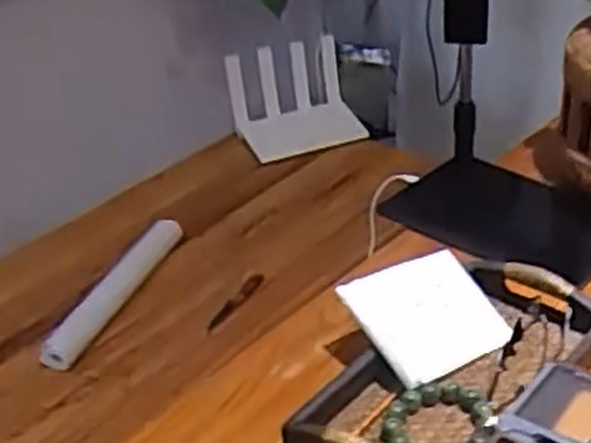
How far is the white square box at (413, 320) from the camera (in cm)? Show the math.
Edges: (386, 267), (463, 369)
Real span ≈ 11.2 cm
Span in pixels = √((463 - 386)² + (369 - 267)²) = 128 px
Focal length ≈ 900 px
Distance = focal length × real span / span in pixels = 900 × 11.2 / 128 = 78.8 cm
